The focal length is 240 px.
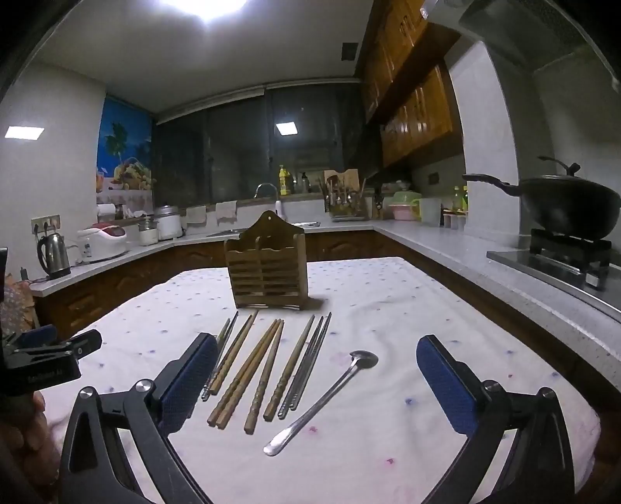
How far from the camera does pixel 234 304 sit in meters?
0.495

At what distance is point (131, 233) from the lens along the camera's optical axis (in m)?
1.560

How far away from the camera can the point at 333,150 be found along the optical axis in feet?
6.648

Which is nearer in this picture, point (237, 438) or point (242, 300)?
point (237, 438)

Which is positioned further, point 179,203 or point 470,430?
point 179,203

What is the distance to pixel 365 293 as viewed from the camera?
514mm

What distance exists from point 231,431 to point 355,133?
233.7cm

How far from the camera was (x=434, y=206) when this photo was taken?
1165 mm

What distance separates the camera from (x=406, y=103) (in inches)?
46.11

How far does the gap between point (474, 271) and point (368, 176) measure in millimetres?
1816

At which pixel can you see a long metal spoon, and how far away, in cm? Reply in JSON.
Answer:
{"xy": [322, 396], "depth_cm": 22.5}

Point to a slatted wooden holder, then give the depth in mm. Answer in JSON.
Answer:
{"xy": [266, 268], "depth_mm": 432}

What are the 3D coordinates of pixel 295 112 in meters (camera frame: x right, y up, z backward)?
(-0.190, 1.487, -1.963)

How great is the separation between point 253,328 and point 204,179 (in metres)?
2.231

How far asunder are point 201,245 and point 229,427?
1.547 metres

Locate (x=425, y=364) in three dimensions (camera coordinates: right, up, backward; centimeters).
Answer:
(4.9, -4.4, -9.2)

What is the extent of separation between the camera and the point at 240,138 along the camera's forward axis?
2029 mm

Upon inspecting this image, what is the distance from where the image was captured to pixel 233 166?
82.14 inches

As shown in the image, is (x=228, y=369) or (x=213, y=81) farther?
(x=213, y=81)
